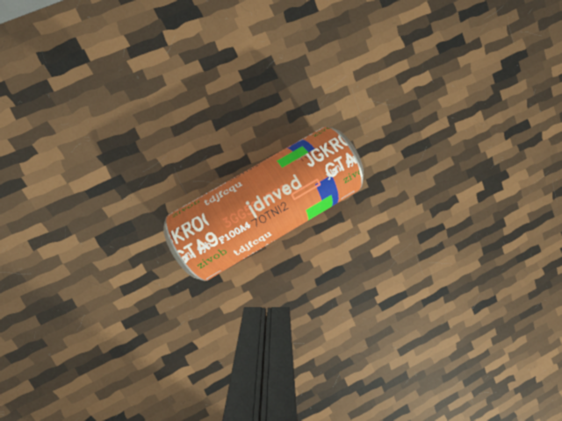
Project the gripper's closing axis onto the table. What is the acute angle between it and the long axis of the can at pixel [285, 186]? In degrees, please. 28 degrees
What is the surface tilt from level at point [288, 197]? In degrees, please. 3 degrees
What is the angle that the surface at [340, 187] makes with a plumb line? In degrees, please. 59 degrees
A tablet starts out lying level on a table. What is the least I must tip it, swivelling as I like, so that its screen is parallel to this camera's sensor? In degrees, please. 10 degrees
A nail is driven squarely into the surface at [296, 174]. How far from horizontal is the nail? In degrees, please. 72 degrees
